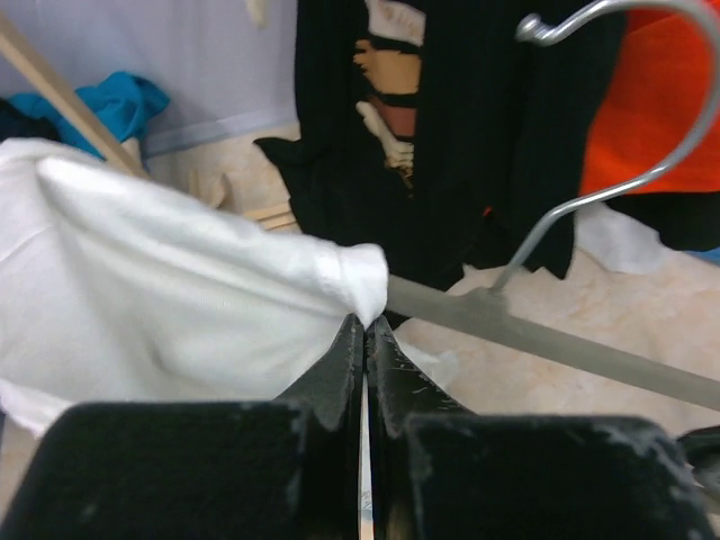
Please report the distance between the lens and the spot at (469, 62). I need it in m. ~0.309m.
Along the viewing direction, how far away is the spot at (668, 135)? I need it in m. ~0.297m.
Can you measure the spot at (395, 380) to the spot at (632, 199)? I need it in m. ~0.420m.
Checking: how far is the spot at (87, 413) from my camera right now? I need it in m. ~0.034m.
Could you work out the distance between the spot at (591, 61) and the spot at (87, 413)? I need it in m. ~0.273m.
